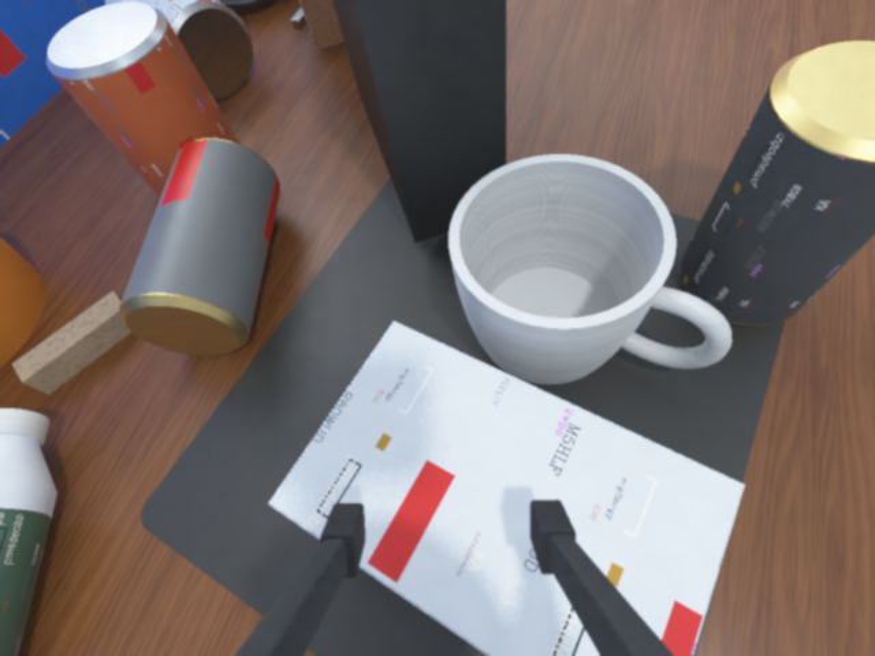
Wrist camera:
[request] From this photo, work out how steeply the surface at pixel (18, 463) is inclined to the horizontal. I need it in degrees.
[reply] 67
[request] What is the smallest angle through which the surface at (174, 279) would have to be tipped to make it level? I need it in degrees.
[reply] 17
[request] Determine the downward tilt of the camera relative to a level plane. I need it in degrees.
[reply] 60
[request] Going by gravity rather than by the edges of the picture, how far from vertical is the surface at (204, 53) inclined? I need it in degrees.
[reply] 0
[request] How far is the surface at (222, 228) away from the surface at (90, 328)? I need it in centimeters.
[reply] 11
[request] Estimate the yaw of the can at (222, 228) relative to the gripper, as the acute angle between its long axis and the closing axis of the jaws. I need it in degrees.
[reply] 89
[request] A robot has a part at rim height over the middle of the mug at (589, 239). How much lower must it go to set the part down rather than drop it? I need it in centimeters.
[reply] 8
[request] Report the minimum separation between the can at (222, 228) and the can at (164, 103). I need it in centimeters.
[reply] 1
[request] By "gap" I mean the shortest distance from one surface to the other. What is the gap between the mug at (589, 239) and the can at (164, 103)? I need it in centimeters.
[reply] 21
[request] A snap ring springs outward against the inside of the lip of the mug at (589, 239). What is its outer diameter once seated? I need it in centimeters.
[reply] 9
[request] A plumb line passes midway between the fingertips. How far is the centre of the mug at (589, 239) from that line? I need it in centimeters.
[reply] 13
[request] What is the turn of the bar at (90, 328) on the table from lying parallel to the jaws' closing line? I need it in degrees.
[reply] 44
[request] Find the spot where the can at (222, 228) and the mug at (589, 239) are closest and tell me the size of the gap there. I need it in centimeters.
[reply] 12
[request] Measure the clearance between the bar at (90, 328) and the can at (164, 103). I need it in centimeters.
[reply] 9
